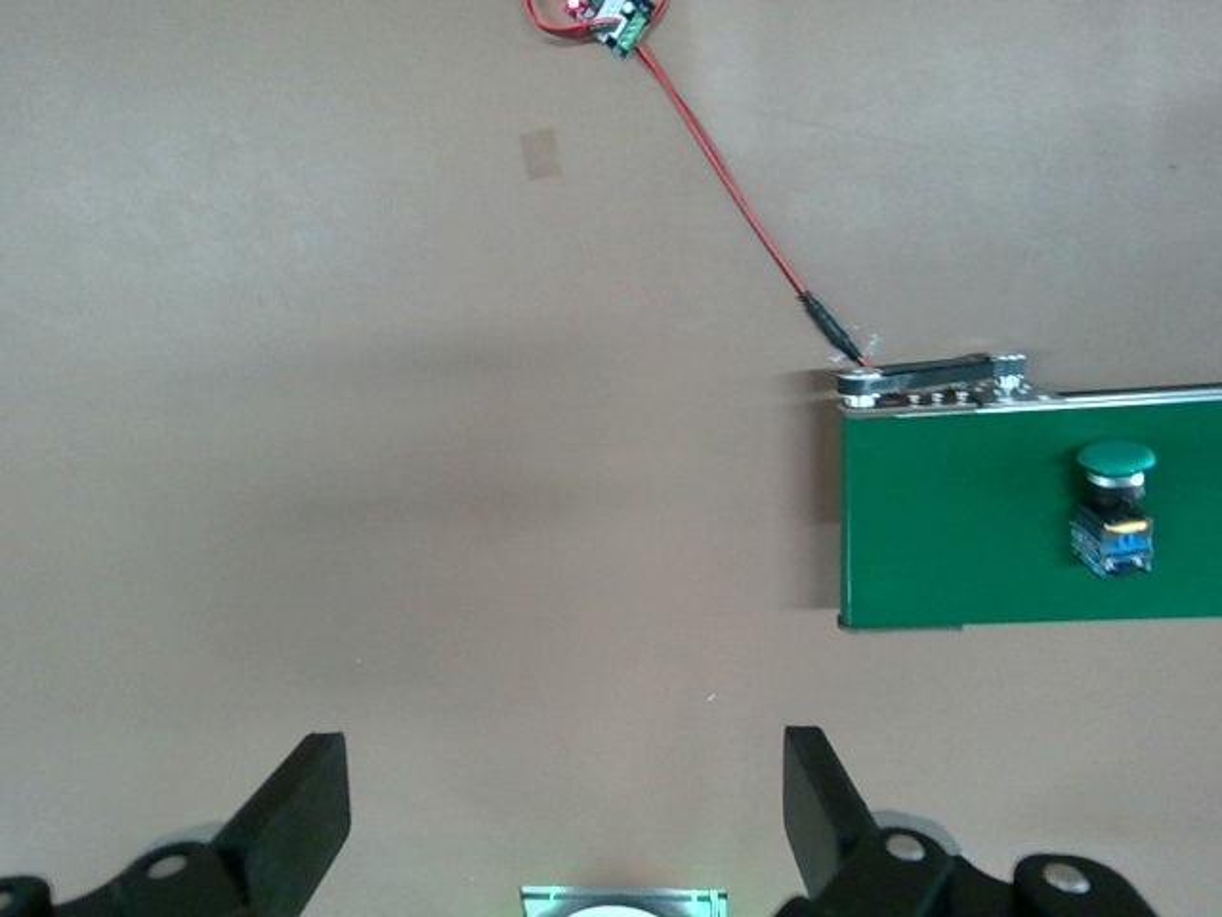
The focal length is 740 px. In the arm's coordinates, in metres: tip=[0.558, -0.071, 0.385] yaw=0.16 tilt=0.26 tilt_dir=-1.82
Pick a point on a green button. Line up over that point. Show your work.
Green button: at (1114, 459)
Where the gripper would land: (658, 377)
Offset right in the image ≈ 0.283 m
Offset up in the image ≈ -0.036 m
Image right, in the arm's axes = (cos(yaw), sin(yaw)) = (cos(0.16), sin(0.16)) = (0.987, 0.159)
Image up, in the arm's axes = (-sin(yaw), cos(yaw)) = (-0.159, 0.987)
Move = offset right · image right + offset up · image up = 0.283 · (0.987, 0.159) + (-0.036) · (-0.159, 0.987) = (0.285, 0.009) m
Goal = tip + move = (0.558, -0.071) + (0.285, 0.009) = (0.843, -0.062) m
Length of the move = √(0.285² + 0.009²) = 0.285 m
Lined up already (within 0.02 m)? 0.285 ≥ 0.02, so no
